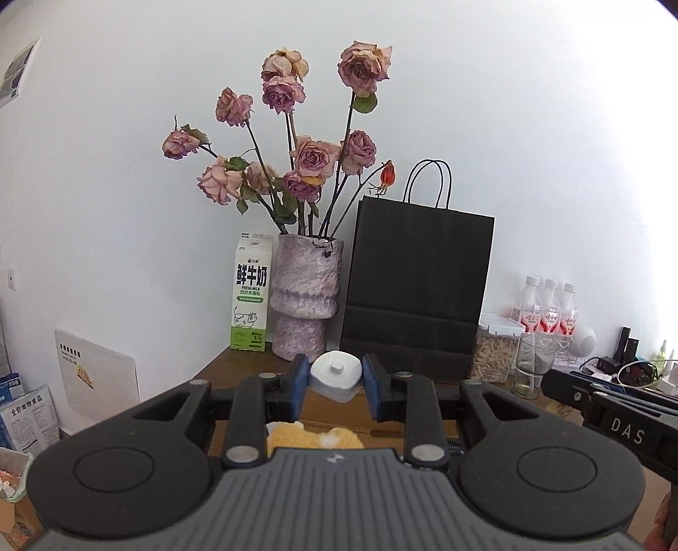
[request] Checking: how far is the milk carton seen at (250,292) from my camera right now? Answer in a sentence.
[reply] In this image, the depth of the milk carton seen at (250,292) is roughly 0.605 meters.
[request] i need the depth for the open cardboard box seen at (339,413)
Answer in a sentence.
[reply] The open cardboard box seen at (339,413) appears at a camera distance of 0.392 meters.
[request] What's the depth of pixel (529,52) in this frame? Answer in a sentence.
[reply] In this image, the depth of pixel (529,52) is roughly 0.557 meters.
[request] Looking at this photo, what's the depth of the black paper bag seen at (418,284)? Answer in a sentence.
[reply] The picture puts the black paper bag seen at (418,284) at a depth of 0.566 meters.
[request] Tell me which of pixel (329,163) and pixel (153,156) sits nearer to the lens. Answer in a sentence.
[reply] Of pixel (153,156) and pixel (329,163), the one nearer the lens is pixel (329,163).
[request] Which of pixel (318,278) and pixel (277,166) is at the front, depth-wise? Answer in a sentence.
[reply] Between pixel (318,278) and pixel (277,166), the lens is nearest to pixel (318,278).
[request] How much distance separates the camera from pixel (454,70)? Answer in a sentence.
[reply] In camera coordinates, pixel (454,70) has a depth of 0.591 meters.
